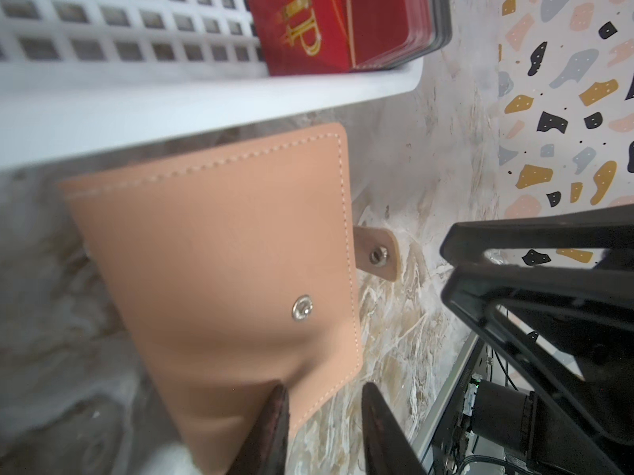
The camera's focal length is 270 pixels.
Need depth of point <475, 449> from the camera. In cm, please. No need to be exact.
That's 34 centimeters.
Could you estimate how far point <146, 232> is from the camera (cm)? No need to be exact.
The camera is 6 centimeters from point <146, 232>.
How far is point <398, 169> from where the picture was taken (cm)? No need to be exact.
20 centimeters, roughly.
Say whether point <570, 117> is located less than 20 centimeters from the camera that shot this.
No.
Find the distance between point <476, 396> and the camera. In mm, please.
It's about 321 millimeters away.
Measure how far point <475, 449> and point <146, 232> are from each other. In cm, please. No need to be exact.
Approximately 46 centimeters.
